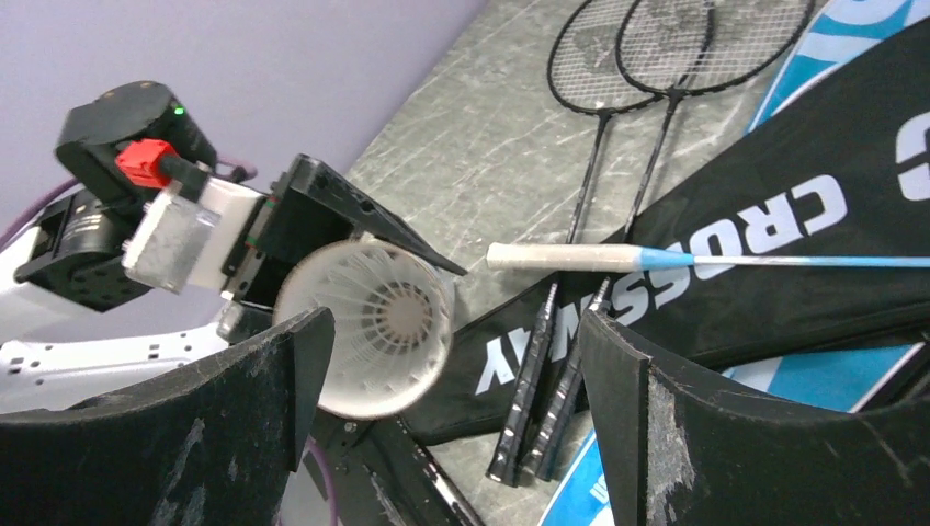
<question>Tell me the sideways distance I'd have to cover to line up with the light-blue racket at column 658, row 260. Report lengths in inches.</question>
<answer>6.8 in to the right, more or less.</answer>
<question>Determine how far the end effector tips are from the white feather shuttlecock at column 389, row 318. Report lengths in inches.</question>
<answer>About 1.8 in straight-line.</answer>
<question>how much further forward from the jaw tips to the light-blue racket at column 658, row 260
Report lengths in inches.</question>
<answer>7.7 in more.</answer>
